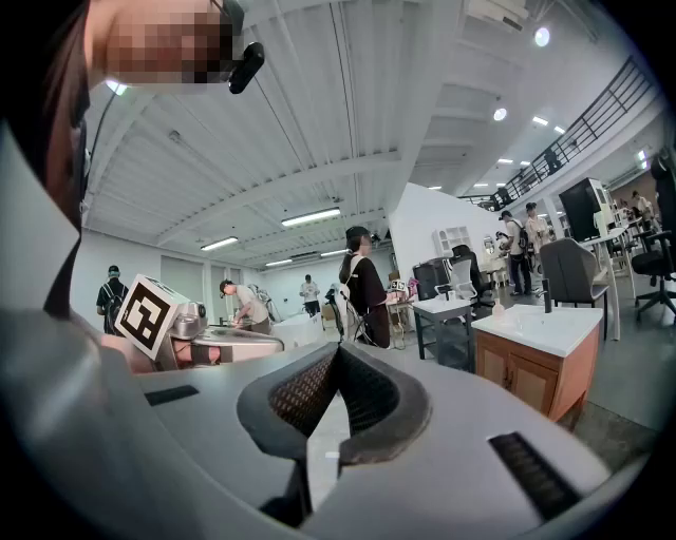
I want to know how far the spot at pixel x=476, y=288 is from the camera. Approximately 6.5ft
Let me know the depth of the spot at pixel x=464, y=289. Approximately 6.5ft
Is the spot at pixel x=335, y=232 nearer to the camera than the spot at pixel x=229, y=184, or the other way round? The spot at pixel x=229, y=184
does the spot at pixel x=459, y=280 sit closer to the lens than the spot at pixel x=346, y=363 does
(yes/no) No
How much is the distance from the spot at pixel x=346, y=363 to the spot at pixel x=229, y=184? Approximately 10.0ft
